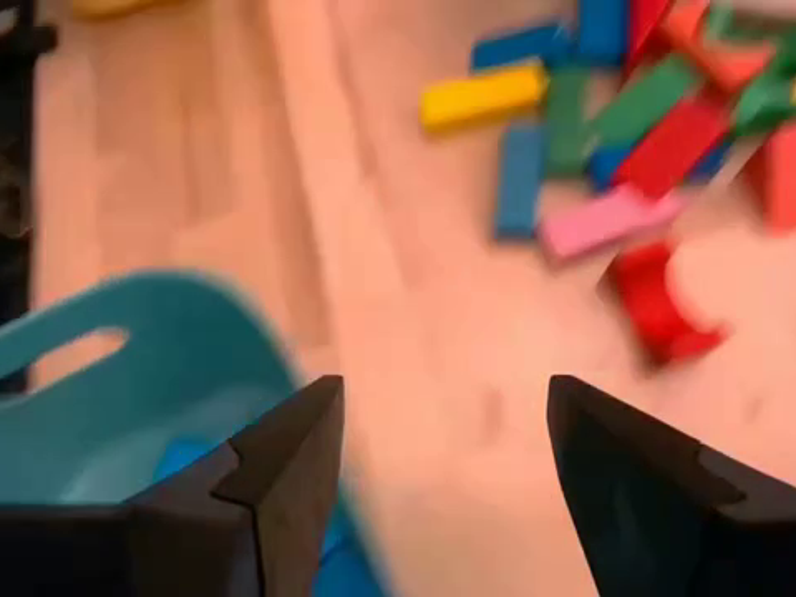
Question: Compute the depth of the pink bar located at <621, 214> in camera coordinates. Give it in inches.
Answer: approximately 11.7 inches

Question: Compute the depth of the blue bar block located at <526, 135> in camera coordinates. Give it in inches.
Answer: approximately 12.7 inches

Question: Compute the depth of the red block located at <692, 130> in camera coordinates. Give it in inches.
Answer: approximately 11.4 inches

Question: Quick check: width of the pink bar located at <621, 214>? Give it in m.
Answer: approximately 0.027 metres

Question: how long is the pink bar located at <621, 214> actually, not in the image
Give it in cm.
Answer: approximately 7.8 centimetres

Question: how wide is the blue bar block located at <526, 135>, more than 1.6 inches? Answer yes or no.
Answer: no

